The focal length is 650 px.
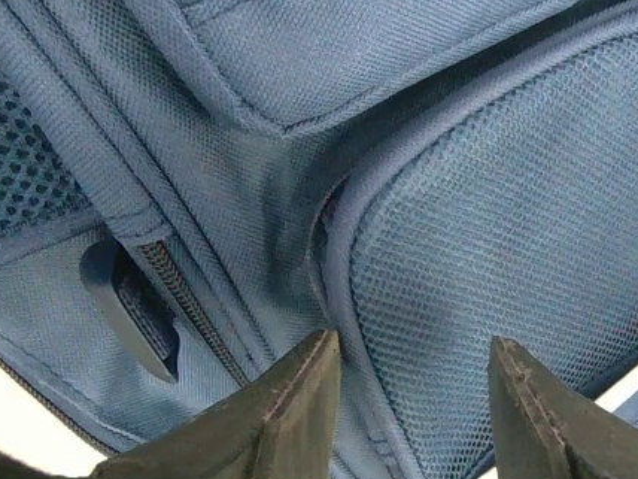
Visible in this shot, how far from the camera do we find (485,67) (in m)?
0.149

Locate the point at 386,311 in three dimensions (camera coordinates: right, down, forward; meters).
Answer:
(0.015, 0.016, 0.143)

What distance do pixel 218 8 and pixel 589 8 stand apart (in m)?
0.093

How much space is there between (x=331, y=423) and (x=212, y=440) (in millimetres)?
55

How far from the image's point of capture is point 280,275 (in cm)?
14.8

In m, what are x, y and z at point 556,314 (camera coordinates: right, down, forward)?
(0.063, 0.020, 0.164)

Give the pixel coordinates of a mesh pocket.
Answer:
[625, 217]

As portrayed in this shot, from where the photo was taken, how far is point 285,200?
142 millimetres

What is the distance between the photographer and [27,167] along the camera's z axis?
14.9 cm

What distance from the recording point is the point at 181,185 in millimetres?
136

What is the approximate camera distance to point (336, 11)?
126 millimetres

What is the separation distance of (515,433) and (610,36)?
0.102 meters

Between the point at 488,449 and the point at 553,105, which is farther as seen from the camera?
the point at 488,449

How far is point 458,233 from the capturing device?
0.144 m

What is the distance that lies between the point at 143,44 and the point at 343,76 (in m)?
0.037

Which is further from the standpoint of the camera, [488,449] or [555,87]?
[488,449]

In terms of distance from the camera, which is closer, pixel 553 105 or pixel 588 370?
pixel 553 105

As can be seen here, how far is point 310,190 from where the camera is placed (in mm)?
143
